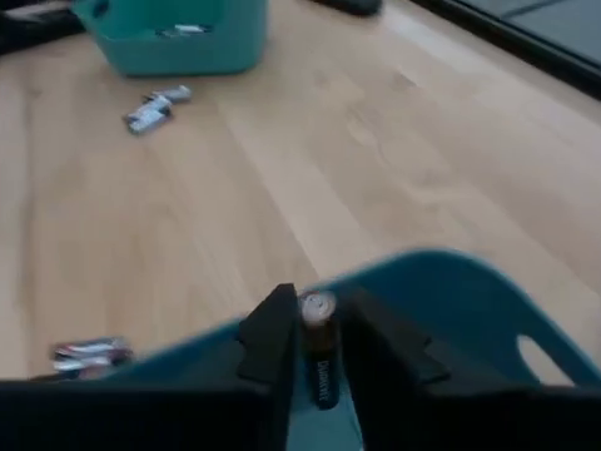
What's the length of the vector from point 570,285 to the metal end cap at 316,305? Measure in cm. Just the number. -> 22.3
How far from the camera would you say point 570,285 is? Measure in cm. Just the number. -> 25.1
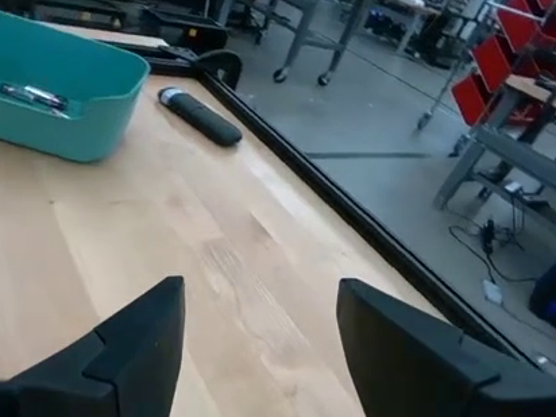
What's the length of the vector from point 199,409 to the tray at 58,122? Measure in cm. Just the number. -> 27.5
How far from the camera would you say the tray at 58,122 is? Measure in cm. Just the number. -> 37.2
